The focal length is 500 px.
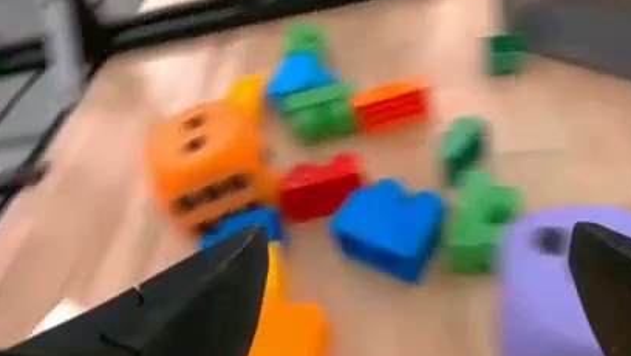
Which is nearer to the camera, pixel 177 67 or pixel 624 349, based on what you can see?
pixel 624 349

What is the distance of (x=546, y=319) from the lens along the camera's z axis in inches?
8.10

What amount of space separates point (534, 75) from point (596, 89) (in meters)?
0.056

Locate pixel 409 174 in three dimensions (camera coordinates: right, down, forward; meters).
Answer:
(0.075, -0.003, 0.396)

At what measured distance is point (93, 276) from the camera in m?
0.419

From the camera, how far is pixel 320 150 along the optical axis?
44.8 cm

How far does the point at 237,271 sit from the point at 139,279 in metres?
0.338

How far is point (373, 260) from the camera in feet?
1.116

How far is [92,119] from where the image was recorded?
1.955 feet

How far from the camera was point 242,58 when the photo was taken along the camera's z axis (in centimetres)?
60.5

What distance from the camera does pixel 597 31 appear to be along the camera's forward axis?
0.394 meters

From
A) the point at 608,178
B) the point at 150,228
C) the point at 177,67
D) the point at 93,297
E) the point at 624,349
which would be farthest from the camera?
the point at 177,67

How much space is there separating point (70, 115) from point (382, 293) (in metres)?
0.464

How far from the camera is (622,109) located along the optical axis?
37.4cm

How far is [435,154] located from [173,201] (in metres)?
0.203

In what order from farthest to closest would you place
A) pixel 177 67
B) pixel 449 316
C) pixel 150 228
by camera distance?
pixel 177 67 > pixel 150 228 > pixel 449 316

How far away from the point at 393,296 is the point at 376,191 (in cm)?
7.3

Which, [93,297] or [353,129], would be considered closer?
[93,297]

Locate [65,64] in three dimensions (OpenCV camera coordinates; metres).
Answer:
(-0.301, -0.139, 0.634)

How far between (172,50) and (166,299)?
643 millimetres

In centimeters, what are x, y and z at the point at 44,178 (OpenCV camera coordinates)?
(-27.3, 0.0, 53.7)

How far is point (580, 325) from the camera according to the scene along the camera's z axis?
0.653ft

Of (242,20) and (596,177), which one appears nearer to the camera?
(596,177)
